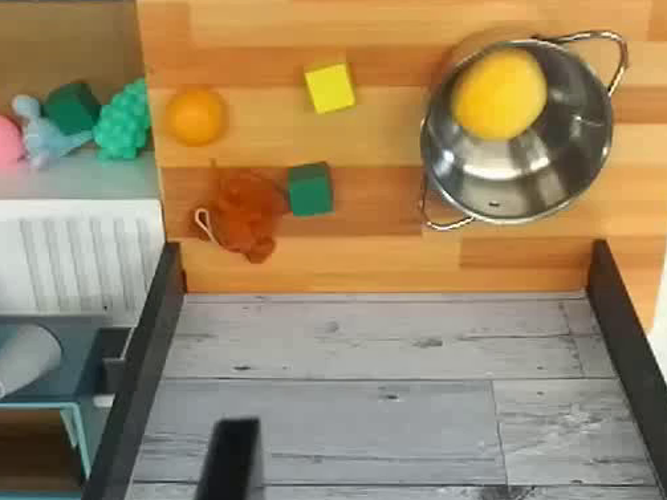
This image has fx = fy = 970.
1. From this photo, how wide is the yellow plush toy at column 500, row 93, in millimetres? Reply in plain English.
The span of the yellow plush toy at column 500, row 93 from edge to edge is 65 mm.
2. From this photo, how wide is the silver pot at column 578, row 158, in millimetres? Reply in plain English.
The span of the silver pot at column 578, row 158 from edge to edge is 135 mm.
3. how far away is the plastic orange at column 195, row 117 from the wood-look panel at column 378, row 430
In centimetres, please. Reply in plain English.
The vector from the wood-look panel at column 378, row 430 to the plastic orange at column 195, row 117 has a length of 26.0 cm.
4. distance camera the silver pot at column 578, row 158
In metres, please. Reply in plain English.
Looking through the camera, the silver pot at column 578, row 158 is about 0.702 m away.
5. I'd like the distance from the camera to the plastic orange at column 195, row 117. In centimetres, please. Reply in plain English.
The distance from the camera to the plastic orange at column 195, row 117 is 69.0 cm.
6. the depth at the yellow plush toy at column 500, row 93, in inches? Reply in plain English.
Looking through the camera, the yellow plush toy at column 500, row 93 is about 26.2 in away.
